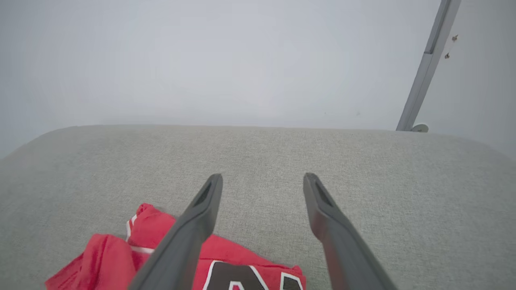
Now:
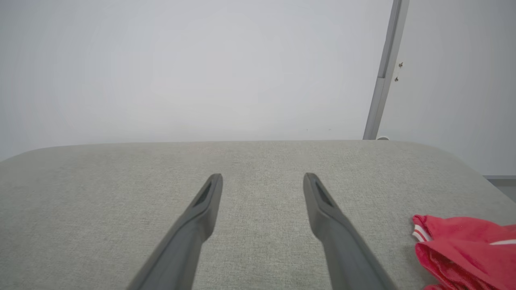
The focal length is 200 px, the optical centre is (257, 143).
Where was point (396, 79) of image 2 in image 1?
[446, 55]
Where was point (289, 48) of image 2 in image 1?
[316, 18]
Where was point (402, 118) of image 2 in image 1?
[448, 103]
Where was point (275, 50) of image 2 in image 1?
[298, 21]
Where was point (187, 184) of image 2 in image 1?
[194, 181]
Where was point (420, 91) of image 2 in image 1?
[475, 71]
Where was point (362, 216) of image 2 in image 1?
[385, 237]
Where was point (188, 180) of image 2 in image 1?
[195, 175]
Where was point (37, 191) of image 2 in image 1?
[55, 177]
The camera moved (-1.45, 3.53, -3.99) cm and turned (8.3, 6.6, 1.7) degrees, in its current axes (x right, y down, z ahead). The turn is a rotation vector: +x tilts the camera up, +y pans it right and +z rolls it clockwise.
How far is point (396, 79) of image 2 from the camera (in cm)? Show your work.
Same point in image 1: (446, 55)
Lens distortion: too large to triangulate
Estimated depth ~ 51.6 cm
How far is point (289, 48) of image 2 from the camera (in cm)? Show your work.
Same point in image 1: (316, 18)
Lens distortion: small
Without the rotation = (316, 18) rotated by (-8.3, -6.6, -1.7) degrees = (285, 56)
Shift in y = 56 - 48 = 8 px, too small to triangulate
Estimated depth ~ 49.8 cm
